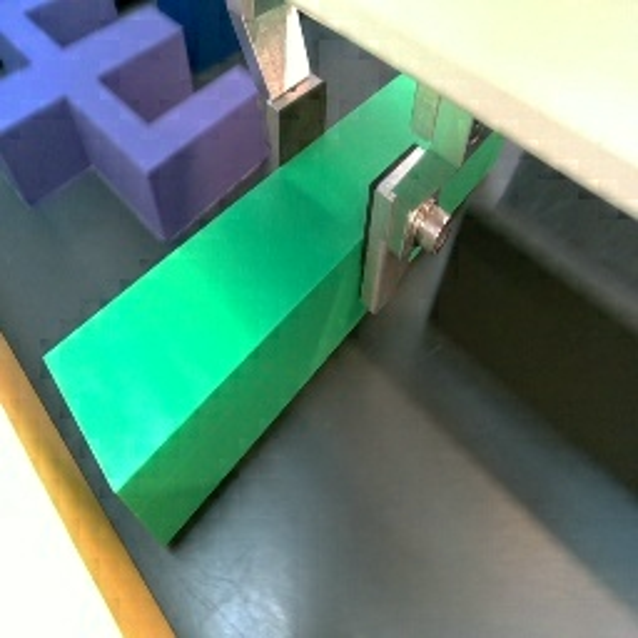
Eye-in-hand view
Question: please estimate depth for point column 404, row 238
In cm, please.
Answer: Approximately 12.5 centimeters.

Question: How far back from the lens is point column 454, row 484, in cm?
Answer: Approximately 13.1 centimeters.

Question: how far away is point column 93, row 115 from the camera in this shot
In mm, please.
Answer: I'd say 169 millimeters.

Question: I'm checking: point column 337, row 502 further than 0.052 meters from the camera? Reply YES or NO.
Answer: YES

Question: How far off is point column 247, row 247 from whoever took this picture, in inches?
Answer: It's 5.3 inches away.

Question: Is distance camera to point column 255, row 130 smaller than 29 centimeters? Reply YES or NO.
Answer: YES

